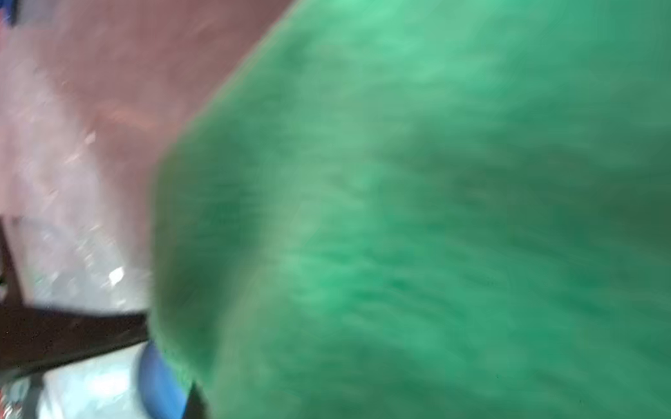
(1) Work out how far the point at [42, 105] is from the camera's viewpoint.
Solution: approx. 28.9 cm
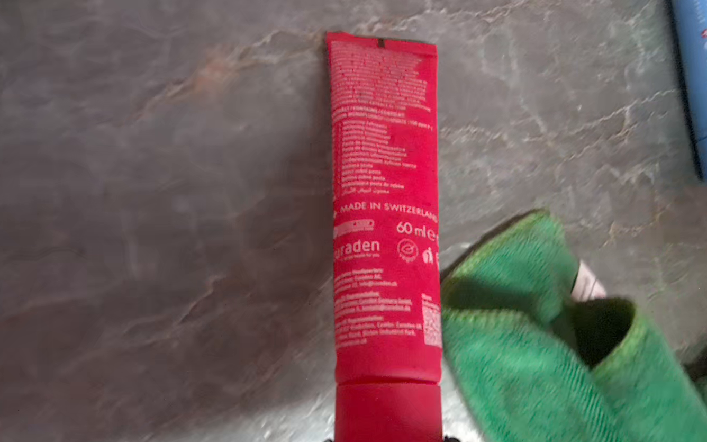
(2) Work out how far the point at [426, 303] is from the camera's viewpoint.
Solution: approx. 9.3 cm
